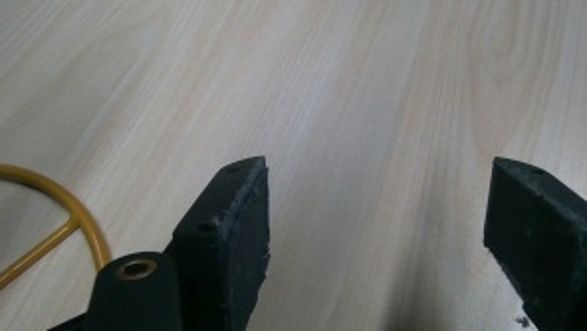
1. How far is point (60, 74) from where the picture was taken?
1. 21.0cm 2. 93.7cm 3. 44.4cm
1
2. How far is point (336, 308) from where the picture was taken?
1. 8.6cm 2. 21.3cm 3. 33.5cm 4. 13.5cm
4
3. How far is point (320, 88) from where the picture was taken?
1. 37.2cm 2. 18.0cm
2
4. How far is point (256, 203) from where the picture was taken?
1. 25.0cm 2. 15.1cm 3. 5.5cm 4. 9.1cm
4
